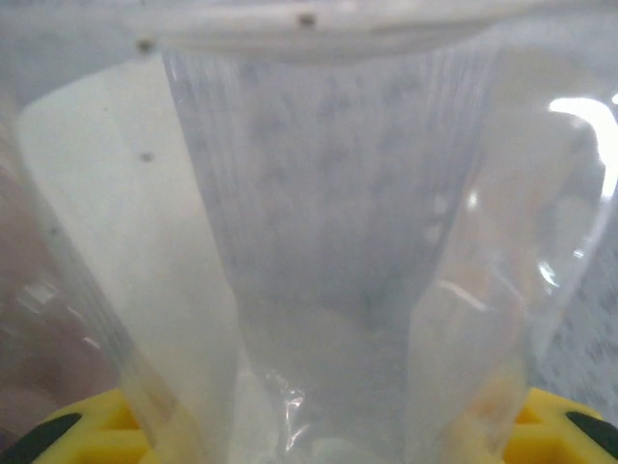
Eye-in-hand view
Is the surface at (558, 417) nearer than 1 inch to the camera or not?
no
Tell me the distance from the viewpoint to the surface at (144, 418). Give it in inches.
2.6 inches from the camera.
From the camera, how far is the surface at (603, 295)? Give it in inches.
The surface at (603, 295) sits about 25.0 inches away.
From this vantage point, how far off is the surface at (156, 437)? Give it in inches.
Close to 2.3 inches.
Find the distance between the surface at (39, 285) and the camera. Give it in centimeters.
Looks like 19.8 centimeters.
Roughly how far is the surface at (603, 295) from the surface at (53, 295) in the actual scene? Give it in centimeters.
76.9 centimeters
